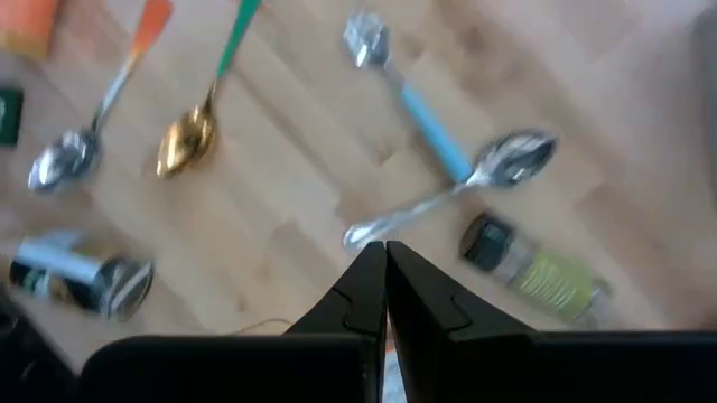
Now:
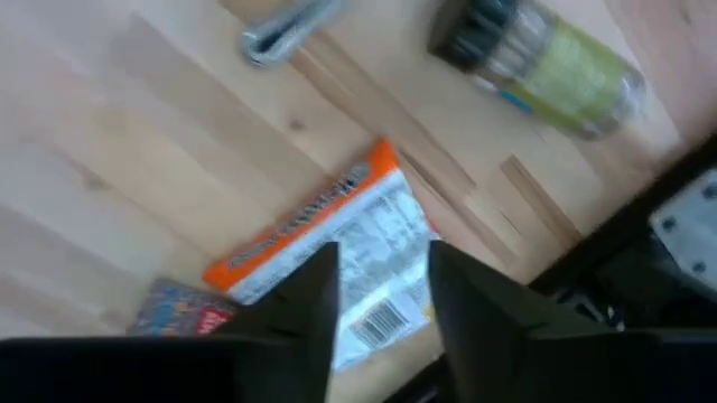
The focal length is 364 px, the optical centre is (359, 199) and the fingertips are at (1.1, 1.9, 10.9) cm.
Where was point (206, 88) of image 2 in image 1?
[319, 261]
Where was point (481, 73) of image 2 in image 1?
[494, 273]
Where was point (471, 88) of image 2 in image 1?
[492, 279]
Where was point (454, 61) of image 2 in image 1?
[478, 264]
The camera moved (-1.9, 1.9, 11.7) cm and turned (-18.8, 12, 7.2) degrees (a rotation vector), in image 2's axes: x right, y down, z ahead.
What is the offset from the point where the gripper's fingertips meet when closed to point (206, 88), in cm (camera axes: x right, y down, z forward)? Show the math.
In image 1: (319, 261)
Lens distortion: small
Without the rotation = (319, 261) rotated by (18.8, -12, -7.2) degrees = (240, 150)
Shift in y = 150 − 88 = 62 px
Pixels from centre = 150 − 199 = -49 px
Depth = (focal length × move down − pixels from centre × move ahead) / shift = (364 × 1.9 − (-49) × 11.7) / 62 = (691.6 − (-573.3)) / 62 = 1264.9 / 62 = 20.4 cm
Right of the camera = (x − centre x) × depth / focal length = (206 − 359) × 20.4 / 364 = -8.6 cm
Down from the camera = (y − centre y) × depth / focal length = (88 − 199) × 20.4 / 364 = -6.2 cm
Offset = (right, down, depth) − fingertips = (-8.6, -6.2, 20.4) − (1.1, 1.9, 10.9) = (-9.7, -8.1, 9.5) cm
Would the fingertips close on that exact spot? no
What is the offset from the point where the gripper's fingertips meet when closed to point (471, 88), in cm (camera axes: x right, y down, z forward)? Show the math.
In image 1: (492, 279)
Lens distortion: small
Without the rotation = (492, 279) rotated by (18.8, -12, -7.2) degrees = (410, 145)
Shift in x = 410 − 471 = -61 px
Pixels from centre = 410 − 359 = 51 px
Depth = (focal length × move right − pixels from centre × move ahead) / shift = (364 × (-1.9) − 51 × 11.7) / (-61) = (-691.6 − 596.7) / (-61) = -1288.3 / (-61) = 21.1 cm
Right of the camera = (x − centre x) × depth / focal length = (471 − 359) × 21.1 / 364 = 6.5 cm
Down from the camera = (y − centre y) × depth / focal length = (88 − 199) × 21.1 / 364 = -6.4 cm
Offset = (right, down, depth) − fingertips = (6.5, -6.4, 21.1) − (1.1, 1.9, 10.9) = (5.4, -8.3, 10.2) cm
Would the fingertips close on that exact spot? no
